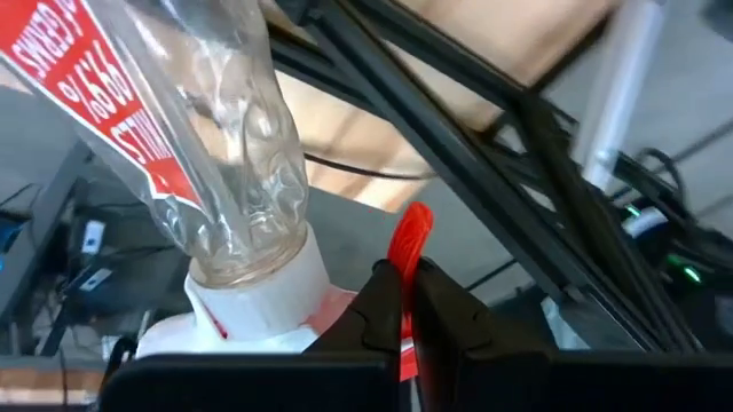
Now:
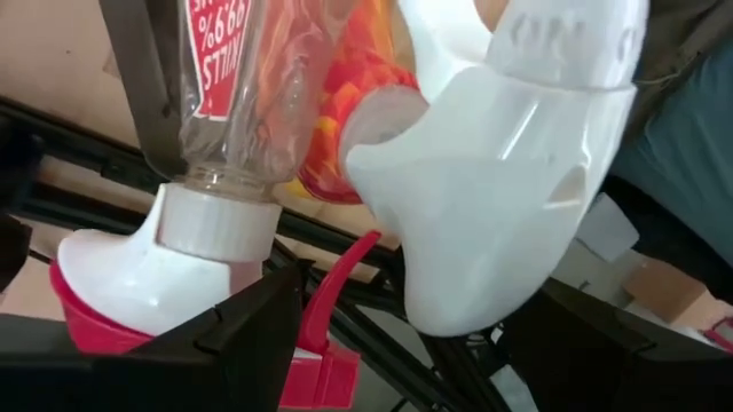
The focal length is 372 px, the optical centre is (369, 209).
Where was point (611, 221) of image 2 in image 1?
out of view
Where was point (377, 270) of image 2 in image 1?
[499, 113]
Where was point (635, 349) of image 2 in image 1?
on the gripper
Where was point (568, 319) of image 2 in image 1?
on the gripper
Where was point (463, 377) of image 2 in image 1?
[616, 264]
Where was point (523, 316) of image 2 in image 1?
on the gripper
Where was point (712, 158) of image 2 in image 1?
out of view
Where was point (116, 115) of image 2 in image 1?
out of view
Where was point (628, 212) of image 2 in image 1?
out of view
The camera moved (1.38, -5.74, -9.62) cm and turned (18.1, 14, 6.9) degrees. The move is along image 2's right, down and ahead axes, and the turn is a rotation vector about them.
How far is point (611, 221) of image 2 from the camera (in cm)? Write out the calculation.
Match in image 1: out of view, so can't triangulate
Estimated depth ≈ 70.7 cm
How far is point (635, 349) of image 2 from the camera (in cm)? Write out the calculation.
Match in image 1: it moves with the camera, so can't triangulate
Estimated depth ≈ 5.8 cm
